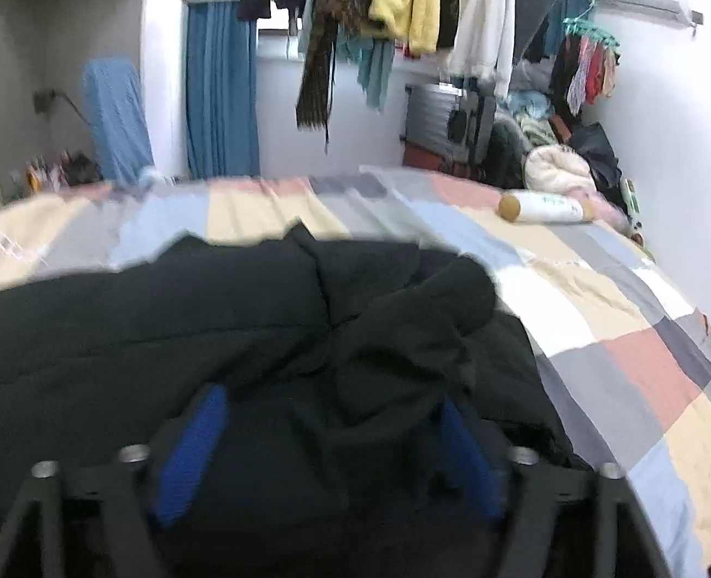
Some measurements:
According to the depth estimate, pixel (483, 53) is one hundred one centimetres from the camera.
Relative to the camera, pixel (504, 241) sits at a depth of fifty-nine centimetres.
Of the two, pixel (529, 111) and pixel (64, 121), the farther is pixel (529, 111).
